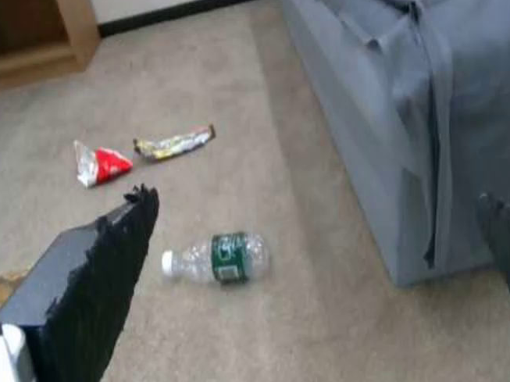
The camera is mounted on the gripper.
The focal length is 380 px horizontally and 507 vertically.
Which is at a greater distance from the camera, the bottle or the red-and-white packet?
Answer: red-and-white packet
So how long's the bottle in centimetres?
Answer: 18.1
